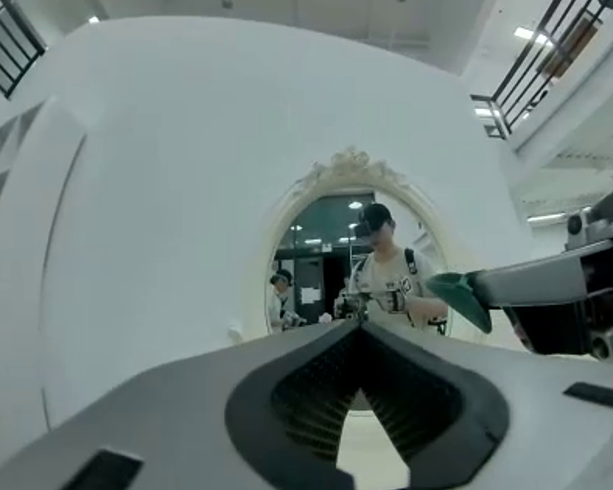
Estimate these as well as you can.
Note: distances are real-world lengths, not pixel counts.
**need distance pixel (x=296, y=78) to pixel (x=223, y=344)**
About 843 mm apart.

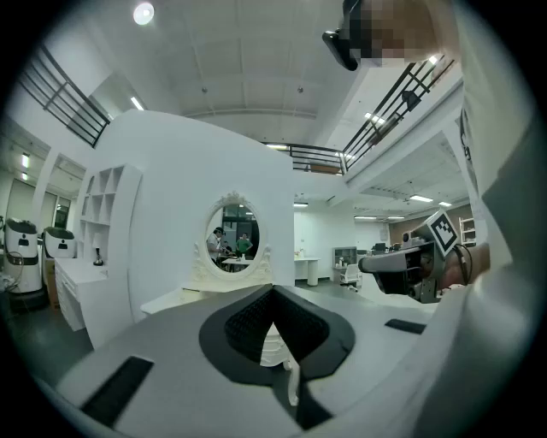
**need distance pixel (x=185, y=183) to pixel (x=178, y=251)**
About 622 mm apart.

